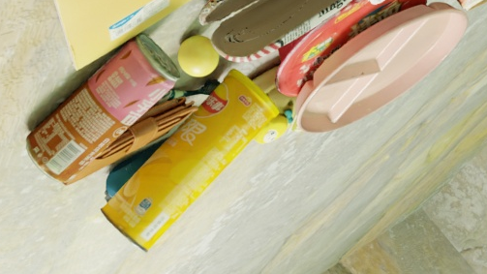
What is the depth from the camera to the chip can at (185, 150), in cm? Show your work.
Edge pixels: (115, 226), (273, 70)
Real size across the line of sight ≈ 24.1 cm
Size in the image = √((273 − 115)² + (226 − 70)²) = 222 px
Focal length ≈ 890 px
Distance = focal length × real size ÷ size in the image = 890 × 24.1 ÷ 222 = 96.6 cm
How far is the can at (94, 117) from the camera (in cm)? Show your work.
Edge pixels: (40, 169), (163, 50)
Real size across the line of sight ≈ 15.4 cm
Size in the image = √((163 − 40)² + (169 − 50)²) = 171 px
Distance = focal length × real size ÷ size in the image = 890 × 15.4 ÷ 171 = 80.2 cm
